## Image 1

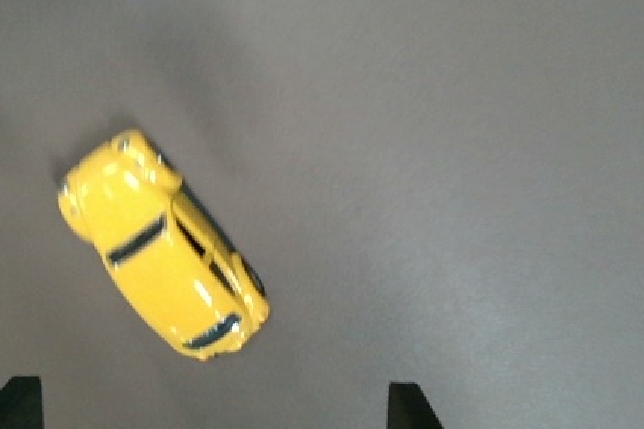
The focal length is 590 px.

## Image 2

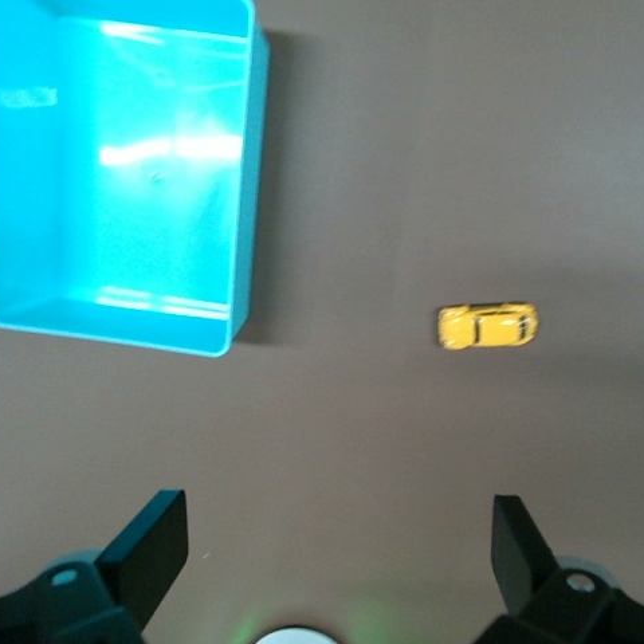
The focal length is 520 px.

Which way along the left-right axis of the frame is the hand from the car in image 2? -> Left
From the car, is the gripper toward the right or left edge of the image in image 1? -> Right
